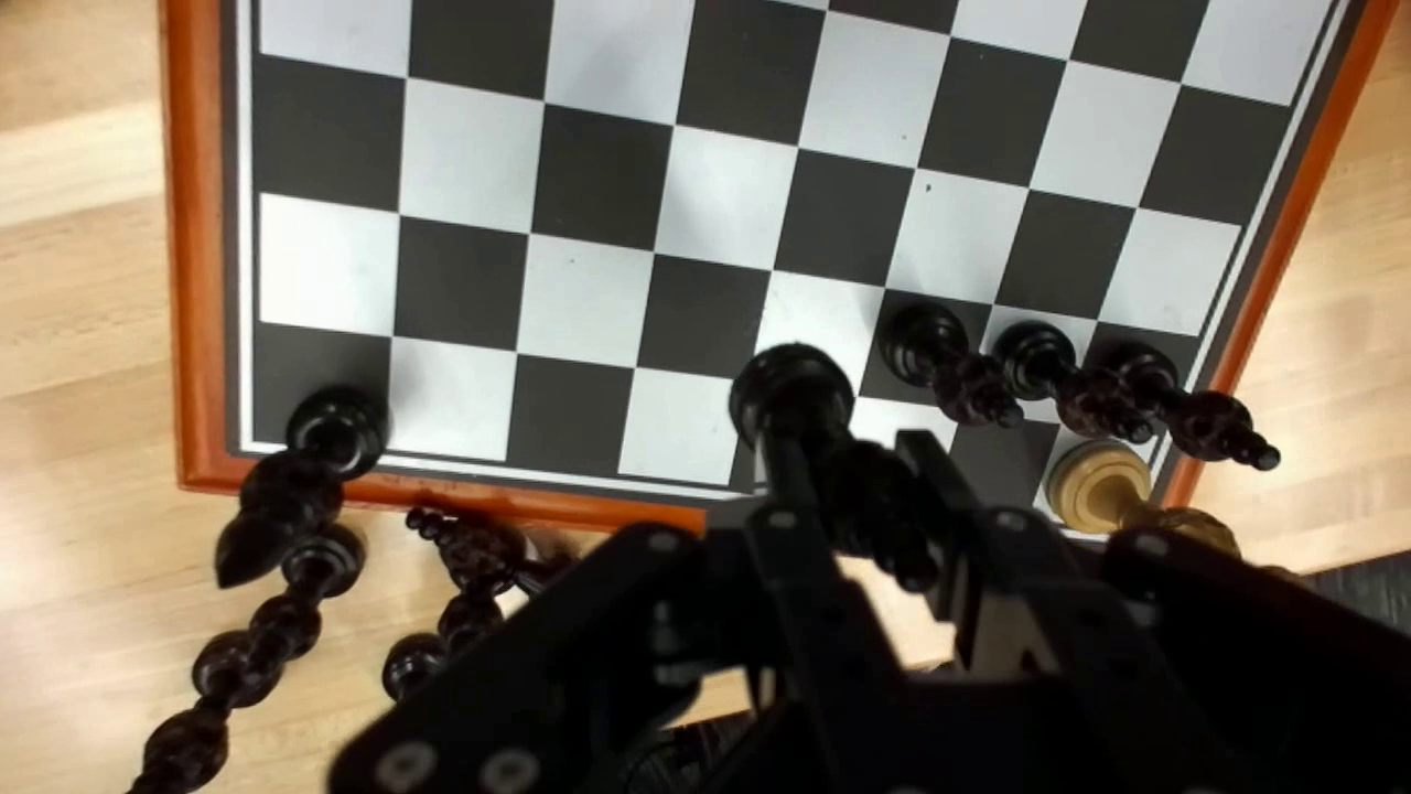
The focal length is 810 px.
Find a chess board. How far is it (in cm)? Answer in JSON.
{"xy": [584, 288], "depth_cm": 26.3}
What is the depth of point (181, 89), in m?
0.23
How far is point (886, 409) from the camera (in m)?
0.29
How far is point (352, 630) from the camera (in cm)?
32.0
